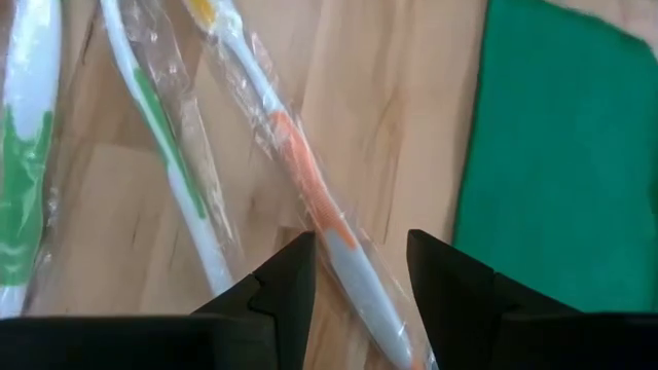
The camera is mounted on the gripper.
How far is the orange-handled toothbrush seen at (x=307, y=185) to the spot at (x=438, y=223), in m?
My estimate is 0.057 metres.
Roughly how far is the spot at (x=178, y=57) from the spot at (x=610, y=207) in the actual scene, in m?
The distance is about 0.196 metres.
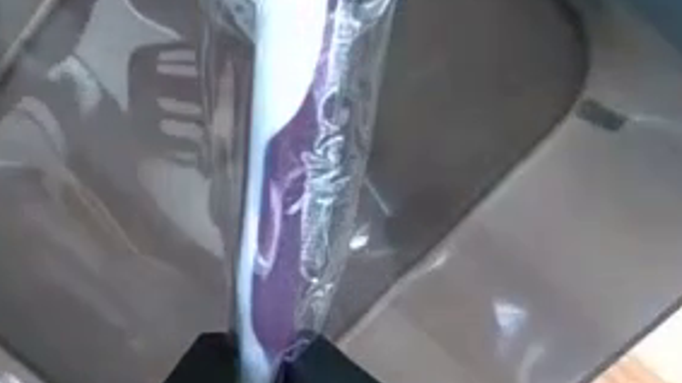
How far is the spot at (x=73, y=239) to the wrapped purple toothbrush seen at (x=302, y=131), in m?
My estimate is 0.140 metres.
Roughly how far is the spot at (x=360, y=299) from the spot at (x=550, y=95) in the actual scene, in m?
The distance is about 0.072 metres.
